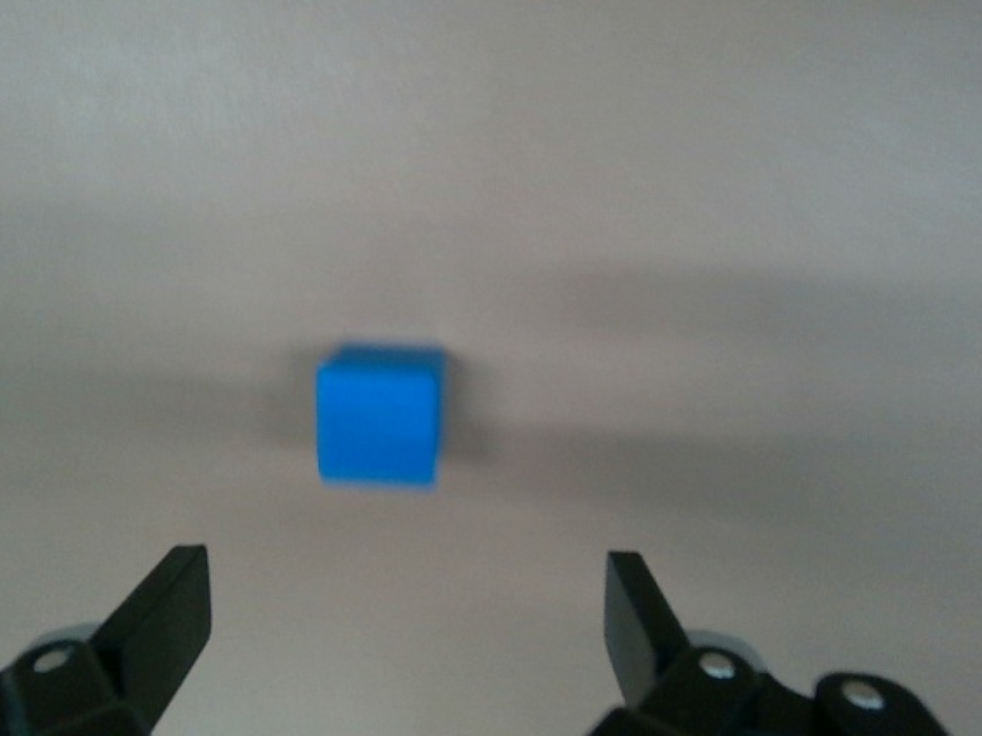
| required jaw opening for the blue block at (378, 392) | 5 centimeters. |
